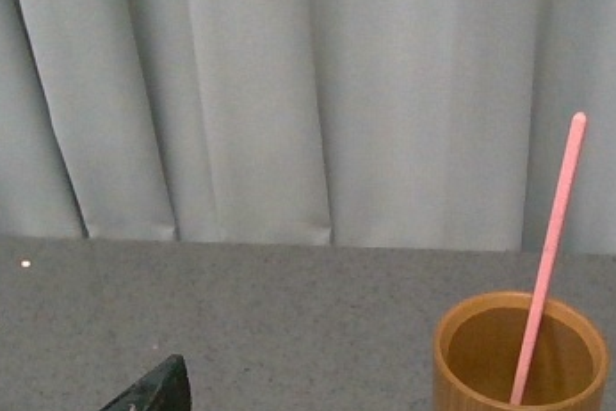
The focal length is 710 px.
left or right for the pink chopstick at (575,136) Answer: right
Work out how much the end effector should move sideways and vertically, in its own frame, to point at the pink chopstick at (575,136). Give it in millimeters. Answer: right: 73 millimeters; down: 71 millimeters
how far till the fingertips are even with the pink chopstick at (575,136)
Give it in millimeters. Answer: roughly 245 millimeters
